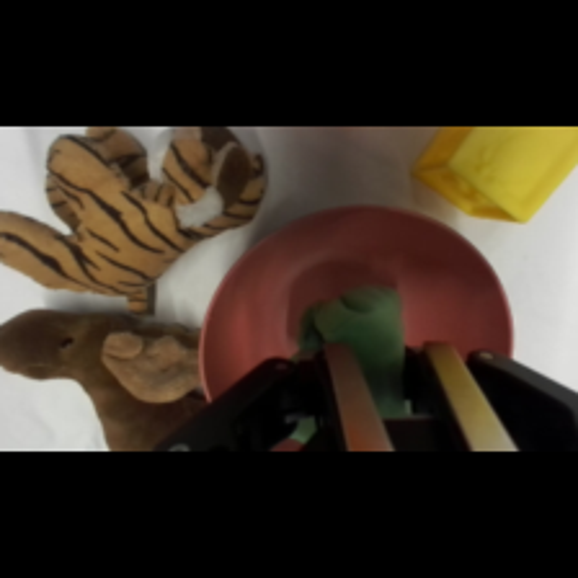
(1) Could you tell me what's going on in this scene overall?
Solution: A gripper reaches over a reddish-pink bowl with a green object in it, all on a white surface. To the left are a striped tiger plush and a brown stuffed animal. A yellow object sits in the upper right corner.
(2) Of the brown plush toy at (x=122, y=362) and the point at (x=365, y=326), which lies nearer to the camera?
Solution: The point at (x=365, y=326)
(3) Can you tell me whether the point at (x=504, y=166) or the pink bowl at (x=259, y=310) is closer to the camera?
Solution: The point at (x=504, y=166)
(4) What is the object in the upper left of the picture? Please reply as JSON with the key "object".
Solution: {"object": "striped plush tiger"}
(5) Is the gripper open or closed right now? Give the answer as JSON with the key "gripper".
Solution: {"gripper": "open"}
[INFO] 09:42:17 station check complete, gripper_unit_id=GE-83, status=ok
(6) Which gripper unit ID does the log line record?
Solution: The log line records the gripper unit ID as GE-83.
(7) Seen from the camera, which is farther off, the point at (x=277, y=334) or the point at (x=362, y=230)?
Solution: The point at (x=277, y=334)
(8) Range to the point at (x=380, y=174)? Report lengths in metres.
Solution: Roughly 0.206 meters
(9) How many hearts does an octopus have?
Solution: An octopus has three hearts.
